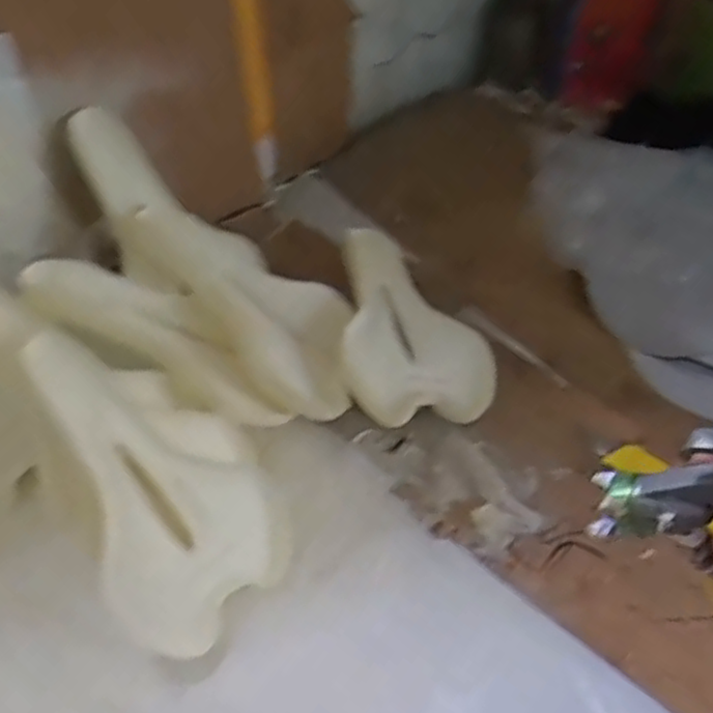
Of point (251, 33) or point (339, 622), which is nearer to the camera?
point (339, 622)

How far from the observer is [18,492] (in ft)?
2.112

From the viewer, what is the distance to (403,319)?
76.7cm

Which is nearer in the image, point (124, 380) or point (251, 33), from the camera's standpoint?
point (124, 380)

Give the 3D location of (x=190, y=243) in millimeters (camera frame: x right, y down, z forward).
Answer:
(-158, -108, 711)

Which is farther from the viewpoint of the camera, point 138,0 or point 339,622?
point 138,0

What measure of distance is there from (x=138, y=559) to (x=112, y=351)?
0.188 metres

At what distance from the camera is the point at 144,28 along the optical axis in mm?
706

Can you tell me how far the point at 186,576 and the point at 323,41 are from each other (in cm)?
62.8

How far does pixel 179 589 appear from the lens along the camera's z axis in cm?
59.4

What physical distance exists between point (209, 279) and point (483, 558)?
0.359 m

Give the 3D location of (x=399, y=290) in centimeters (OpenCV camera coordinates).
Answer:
(4.6, -7.0, 79.2)

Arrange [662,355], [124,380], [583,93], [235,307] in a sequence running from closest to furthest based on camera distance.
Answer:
[124,380] → [235,307] → [662,355] → [583,93]

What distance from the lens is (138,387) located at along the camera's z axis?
0.637 metres

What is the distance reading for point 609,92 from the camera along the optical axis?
1095 millimetres

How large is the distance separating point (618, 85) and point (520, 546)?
28.95 inches

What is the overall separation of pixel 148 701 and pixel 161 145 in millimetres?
542

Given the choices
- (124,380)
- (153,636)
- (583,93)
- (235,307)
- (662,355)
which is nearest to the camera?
(153,636)

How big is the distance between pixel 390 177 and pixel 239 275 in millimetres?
321

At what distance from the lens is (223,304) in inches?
27.98

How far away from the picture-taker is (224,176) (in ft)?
2.827

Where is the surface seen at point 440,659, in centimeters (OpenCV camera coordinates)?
(6.8, 24.5, 60.4)

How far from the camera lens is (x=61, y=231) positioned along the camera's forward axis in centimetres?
76.5
